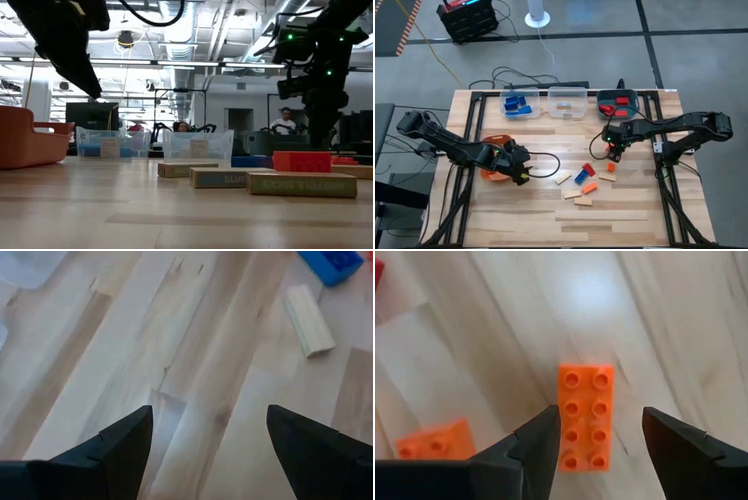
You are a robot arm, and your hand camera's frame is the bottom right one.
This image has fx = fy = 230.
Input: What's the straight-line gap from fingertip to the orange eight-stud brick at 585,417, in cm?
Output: around 1.9 centimeters
